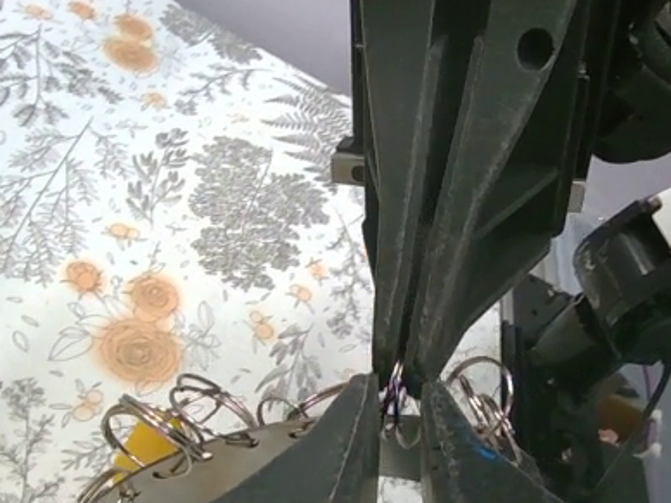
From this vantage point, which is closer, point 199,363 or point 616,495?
point 199,363

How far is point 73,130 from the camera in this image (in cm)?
47.2

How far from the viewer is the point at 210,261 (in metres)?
0.443

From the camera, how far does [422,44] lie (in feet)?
0.513

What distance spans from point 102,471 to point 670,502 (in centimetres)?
40.1

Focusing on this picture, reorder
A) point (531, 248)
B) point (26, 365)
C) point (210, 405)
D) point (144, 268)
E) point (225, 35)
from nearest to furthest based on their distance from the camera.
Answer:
point (531, 248)
point (26, 365)
point (210, 405)
point (144, 268)
point (225, 35)

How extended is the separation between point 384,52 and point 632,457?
44.4 centimetres

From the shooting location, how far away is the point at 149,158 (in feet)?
1.593

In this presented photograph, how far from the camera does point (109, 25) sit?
574 millimetres

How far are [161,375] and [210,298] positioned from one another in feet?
0.221

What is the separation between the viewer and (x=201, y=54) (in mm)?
605

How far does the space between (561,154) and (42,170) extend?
0.362 meters

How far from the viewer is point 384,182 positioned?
0.500 ft

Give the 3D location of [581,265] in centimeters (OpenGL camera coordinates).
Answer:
(17.1, -0.9, -45.7)

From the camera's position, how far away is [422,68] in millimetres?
156

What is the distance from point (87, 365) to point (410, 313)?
25.6cm

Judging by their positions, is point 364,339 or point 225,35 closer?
point 364,339

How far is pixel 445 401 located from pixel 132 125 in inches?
16.86

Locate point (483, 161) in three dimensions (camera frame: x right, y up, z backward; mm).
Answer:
(32, 19, -147)

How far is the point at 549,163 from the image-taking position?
0.521ft

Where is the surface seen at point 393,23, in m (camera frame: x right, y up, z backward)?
(0.013, 0.051, -0.158)

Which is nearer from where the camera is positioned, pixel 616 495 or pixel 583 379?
pixel 616 495

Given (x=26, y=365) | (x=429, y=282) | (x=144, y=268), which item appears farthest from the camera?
(x=144, y=268)
